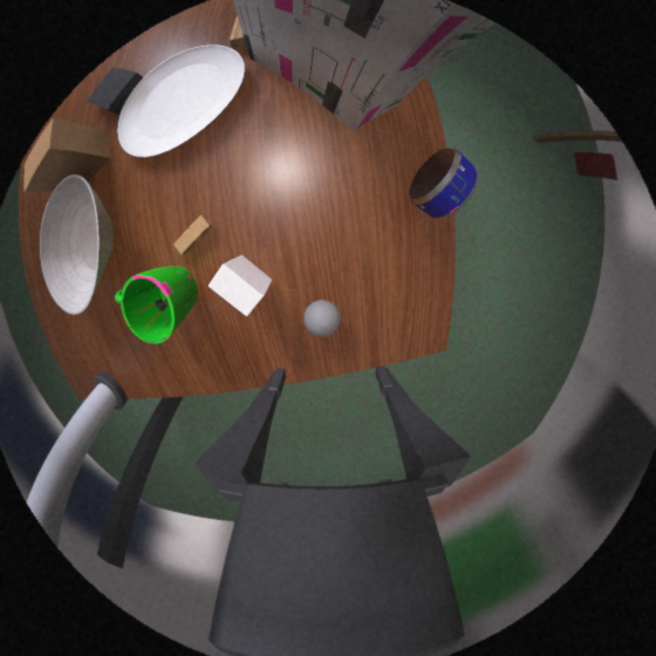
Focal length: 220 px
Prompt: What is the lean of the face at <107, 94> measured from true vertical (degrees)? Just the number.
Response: 90

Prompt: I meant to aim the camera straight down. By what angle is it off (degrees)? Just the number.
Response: 27

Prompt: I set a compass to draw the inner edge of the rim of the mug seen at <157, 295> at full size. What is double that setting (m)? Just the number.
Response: 0.07

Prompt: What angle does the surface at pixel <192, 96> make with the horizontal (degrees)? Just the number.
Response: 0

